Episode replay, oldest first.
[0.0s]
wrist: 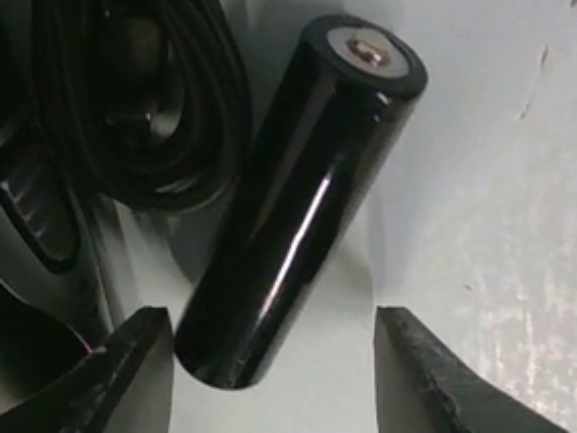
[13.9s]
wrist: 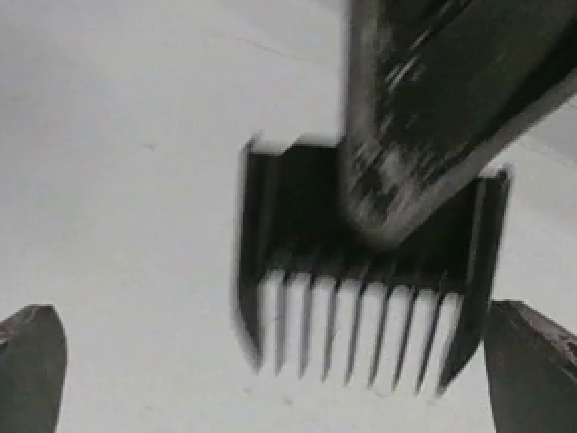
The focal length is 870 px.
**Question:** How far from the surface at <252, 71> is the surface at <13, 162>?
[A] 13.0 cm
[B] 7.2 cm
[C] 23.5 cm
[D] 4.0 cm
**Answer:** A

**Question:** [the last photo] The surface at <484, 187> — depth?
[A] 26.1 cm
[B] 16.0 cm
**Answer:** B

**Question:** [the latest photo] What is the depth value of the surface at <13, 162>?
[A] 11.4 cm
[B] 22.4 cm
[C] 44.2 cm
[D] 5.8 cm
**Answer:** C

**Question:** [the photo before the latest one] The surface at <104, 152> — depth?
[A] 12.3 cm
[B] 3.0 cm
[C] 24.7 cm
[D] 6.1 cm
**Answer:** A

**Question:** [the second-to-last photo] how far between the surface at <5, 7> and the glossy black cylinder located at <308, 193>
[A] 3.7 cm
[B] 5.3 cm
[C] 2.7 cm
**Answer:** B

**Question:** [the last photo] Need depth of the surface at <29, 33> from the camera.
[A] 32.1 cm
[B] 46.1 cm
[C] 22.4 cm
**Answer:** B

